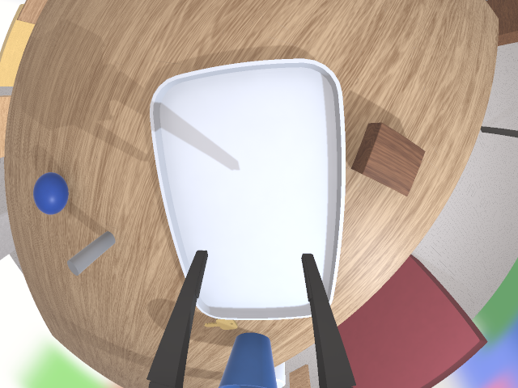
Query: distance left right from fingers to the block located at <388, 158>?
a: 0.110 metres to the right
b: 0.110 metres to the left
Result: a
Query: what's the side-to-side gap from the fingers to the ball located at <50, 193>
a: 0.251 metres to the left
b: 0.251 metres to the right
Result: a
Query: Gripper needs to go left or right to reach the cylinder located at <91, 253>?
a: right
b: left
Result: b
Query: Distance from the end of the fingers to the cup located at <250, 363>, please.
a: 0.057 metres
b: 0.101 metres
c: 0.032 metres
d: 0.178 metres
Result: d
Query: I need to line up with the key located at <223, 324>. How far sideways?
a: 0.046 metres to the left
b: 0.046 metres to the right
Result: a
